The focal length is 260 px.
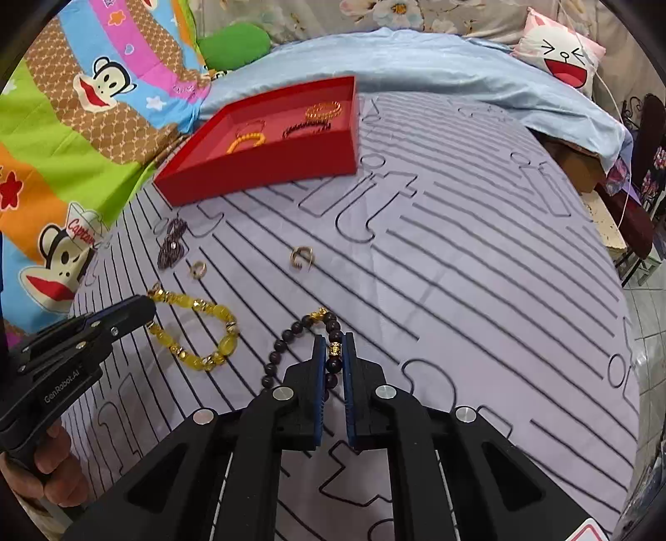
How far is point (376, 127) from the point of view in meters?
0.28

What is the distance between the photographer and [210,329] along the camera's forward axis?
175mm

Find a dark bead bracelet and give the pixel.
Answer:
(279,345)

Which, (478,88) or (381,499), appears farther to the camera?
(478,88)

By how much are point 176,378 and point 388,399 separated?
16.3 centimetres

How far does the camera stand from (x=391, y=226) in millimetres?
192

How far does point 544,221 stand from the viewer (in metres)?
0.17

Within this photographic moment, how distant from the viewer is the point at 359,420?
7.1 cm

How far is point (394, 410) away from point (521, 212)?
20.2cm

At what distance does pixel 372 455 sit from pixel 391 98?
1.493 ft

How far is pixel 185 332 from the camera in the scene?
0.18 metres

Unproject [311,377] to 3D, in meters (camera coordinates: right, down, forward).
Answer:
(-0.008, 0.035, 0.089)

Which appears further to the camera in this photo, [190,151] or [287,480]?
[190,151]

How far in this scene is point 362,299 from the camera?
16.5 centimetres

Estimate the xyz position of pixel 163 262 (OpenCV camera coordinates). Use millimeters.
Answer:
(-174, -18, 222)

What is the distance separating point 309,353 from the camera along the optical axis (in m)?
0.15

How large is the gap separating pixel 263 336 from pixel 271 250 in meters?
0.07

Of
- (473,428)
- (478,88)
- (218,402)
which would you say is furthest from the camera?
(478,88)
